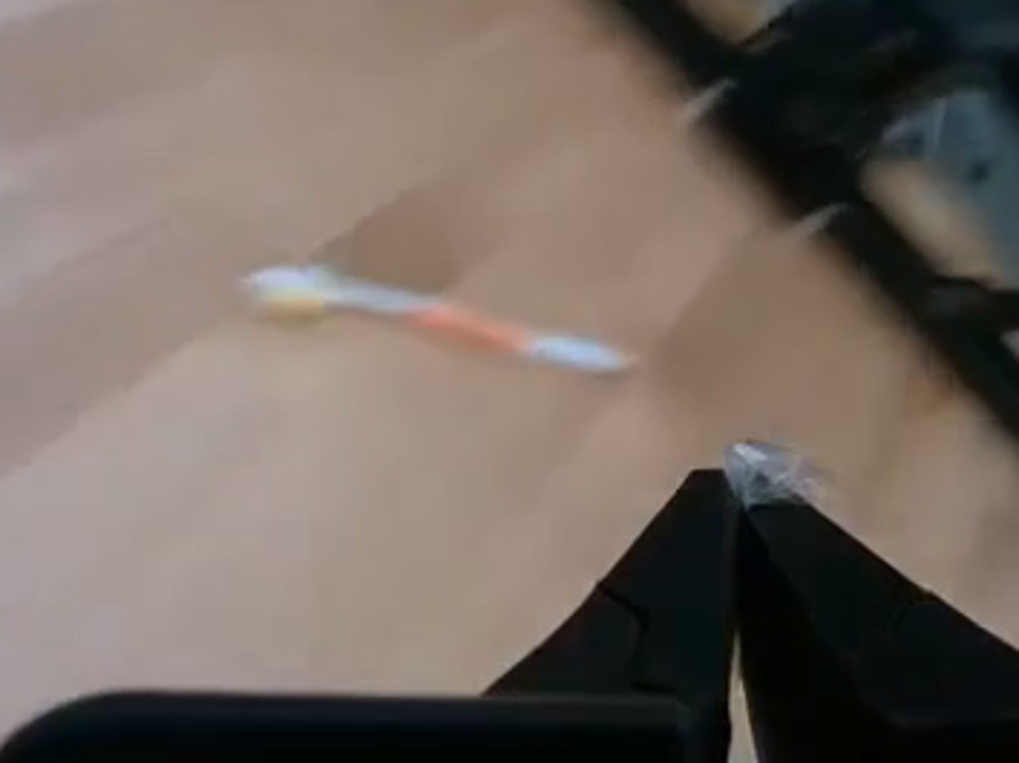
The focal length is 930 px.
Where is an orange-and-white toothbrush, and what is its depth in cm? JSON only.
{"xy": [438, 318], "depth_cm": 42.4}
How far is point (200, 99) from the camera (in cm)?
40.1
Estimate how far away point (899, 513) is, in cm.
55.8
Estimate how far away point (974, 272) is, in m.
0.74
